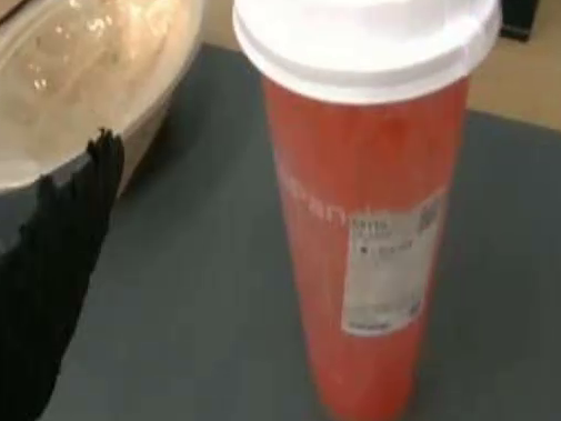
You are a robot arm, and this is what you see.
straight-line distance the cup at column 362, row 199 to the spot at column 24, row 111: 30 centimeters.
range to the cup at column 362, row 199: 18 centimeters.
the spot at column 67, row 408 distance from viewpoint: 31 centimeters.
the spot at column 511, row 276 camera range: 32 centimeters.
